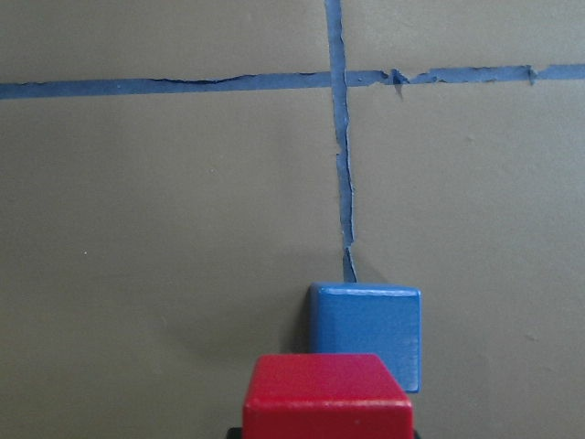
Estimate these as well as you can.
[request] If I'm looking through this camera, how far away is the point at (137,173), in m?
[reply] It's about 0.257 m away.
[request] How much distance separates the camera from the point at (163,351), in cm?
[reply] It's roughly 24.8 cm from the lens.
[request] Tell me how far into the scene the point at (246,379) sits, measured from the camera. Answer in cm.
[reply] Looks like 24.8 cm.
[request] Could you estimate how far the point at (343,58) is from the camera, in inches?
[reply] Looks like 10.6 in.
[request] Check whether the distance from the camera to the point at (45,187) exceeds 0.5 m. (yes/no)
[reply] no
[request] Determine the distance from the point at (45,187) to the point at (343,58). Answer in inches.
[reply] About 7.8 in, straight-line.
